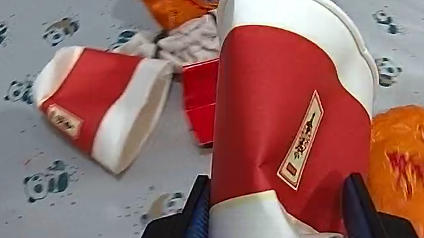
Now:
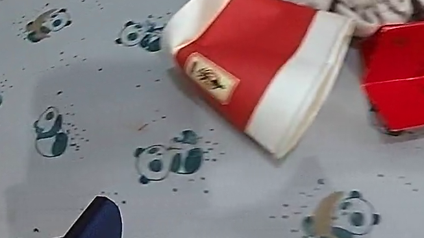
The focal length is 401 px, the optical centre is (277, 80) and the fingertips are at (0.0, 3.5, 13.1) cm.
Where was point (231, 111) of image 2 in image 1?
[81, 144]
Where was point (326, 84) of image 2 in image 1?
[151, 115]
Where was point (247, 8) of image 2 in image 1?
[89, 65]
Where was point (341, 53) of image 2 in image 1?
[164, 89]
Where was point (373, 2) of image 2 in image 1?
[187, 46]
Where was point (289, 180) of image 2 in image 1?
[129, 189]
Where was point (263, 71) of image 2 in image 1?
[98, 112]
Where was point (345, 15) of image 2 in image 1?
[164, 59]
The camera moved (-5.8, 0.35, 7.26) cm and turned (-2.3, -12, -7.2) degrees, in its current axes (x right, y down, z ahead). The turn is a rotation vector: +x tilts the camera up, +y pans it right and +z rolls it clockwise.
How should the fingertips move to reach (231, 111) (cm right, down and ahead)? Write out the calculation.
In image 1: (81, 144)
Lens distortion: too large to triangulate
Depth: about 18.8 cm
Right of the camera = (x - centre x) * depth / focal length = (231 - 277) * 18.8 / 401 = -2.2 cm
Down from the camera = (y - centre y) * depth / focal length = (111 - 80) * 18.8 / 401 = 1.5 cm
From the fingertips = (right, down, depth) - fingertips = (-2.2, 1.5, 18.8) - (0.0, 3.5, 13.1) = (-2.2, -2.0, 5.7) cm
If I closed now, would that point be between the fingertips? no
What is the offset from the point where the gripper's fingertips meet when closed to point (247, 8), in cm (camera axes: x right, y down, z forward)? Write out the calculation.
In image 1: (89, 65)
Lens distortion: too large to triangulate
Depth: about 21.3 cm
Right of the camera = (x - centre x) * depth / focal length = (247 - 277) * 21.3 / 401 = -1.6 cm
Down from the camera = (y - centre y) * depth / focal length = (8 - 80) * 21.3 / 401 = -3.8 cm
From the fingertips = (right, down, depth) - fingertips = (-1.6, -3.8, 21.3) - (0.0, 3.5, 13.1) = (-1.6, -7.3, 8.2) cm
If I closed now, would that point be between the fingertips? no
